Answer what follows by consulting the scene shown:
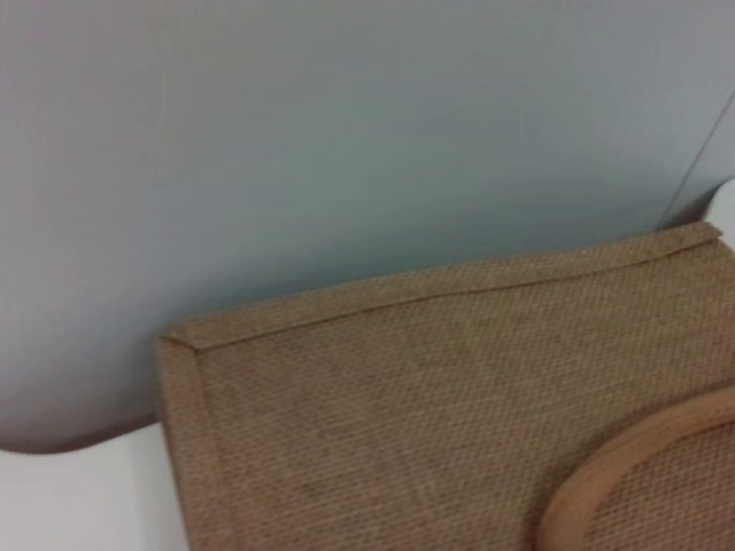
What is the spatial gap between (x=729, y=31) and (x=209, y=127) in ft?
0.711

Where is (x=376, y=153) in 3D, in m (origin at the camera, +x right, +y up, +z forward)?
(0.006, 0.046, 0.255)

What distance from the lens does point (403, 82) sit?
9.27 inches

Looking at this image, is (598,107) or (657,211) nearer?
(598,107)

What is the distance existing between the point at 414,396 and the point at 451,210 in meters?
0.086

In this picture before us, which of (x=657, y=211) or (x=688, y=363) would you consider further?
(x=657, y=211)

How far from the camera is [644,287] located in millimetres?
304

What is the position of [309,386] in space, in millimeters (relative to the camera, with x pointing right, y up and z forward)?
(-18, -39, 255)

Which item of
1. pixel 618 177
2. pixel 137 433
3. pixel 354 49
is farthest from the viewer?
pixel 618 177

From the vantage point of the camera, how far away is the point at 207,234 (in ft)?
0.822

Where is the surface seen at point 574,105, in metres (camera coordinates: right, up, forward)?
(0.086, 0.069, 0.281)

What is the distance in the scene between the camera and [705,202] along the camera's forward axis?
1.275 ft

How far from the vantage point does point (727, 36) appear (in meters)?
0.289

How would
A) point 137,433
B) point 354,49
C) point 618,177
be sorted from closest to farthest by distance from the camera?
point 354,49 < point 137,433 < point 618,177

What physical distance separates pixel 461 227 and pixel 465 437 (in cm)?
10.1

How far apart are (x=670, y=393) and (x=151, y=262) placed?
20.0 cm

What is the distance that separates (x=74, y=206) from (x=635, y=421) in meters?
0.209

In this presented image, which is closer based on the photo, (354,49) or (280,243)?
(354,49)

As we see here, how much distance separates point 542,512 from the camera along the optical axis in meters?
0.236

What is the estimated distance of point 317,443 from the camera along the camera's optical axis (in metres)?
0.243

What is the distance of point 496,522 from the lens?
232mm

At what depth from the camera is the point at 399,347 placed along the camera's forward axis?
0.267 metres

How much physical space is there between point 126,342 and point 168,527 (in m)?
0.074
